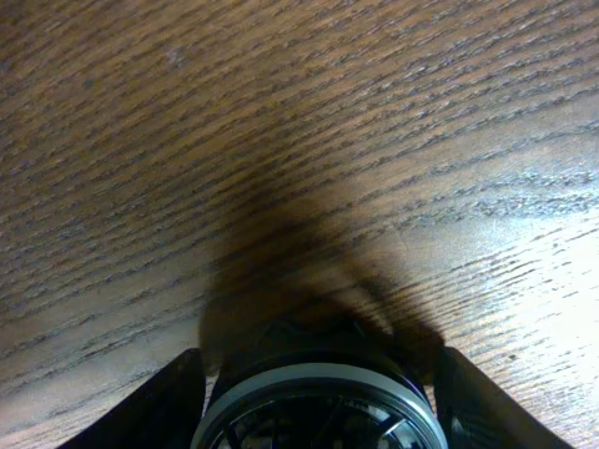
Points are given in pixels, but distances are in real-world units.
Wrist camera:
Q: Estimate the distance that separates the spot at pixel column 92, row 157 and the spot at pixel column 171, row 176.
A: 0.017m
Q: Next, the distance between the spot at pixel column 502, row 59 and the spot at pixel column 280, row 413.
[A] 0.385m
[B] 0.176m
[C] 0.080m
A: [C] 0.080m
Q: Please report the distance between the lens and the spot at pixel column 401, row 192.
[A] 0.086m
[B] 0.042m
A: [A] 0.086m
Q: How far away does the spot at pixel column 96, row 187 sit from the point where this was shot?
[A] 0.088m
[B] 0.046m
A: [A] 0.088m
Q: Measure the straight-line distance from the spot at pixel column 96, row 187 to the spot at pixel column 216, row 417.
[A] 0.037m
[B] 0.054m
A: [B] 0.054m
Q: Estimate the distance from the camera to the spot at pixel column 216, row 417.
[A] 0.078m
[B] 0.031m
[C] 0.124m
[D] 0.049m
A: [A] 0.078m
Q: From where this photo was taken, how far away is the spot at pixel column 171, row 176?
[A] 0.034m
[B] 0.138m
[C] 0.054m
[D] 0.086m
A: [D] 0.086m
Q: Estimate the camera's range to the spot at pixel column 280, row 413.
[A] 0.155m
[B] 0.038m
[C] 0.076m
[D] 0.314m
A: [C] 0.076m
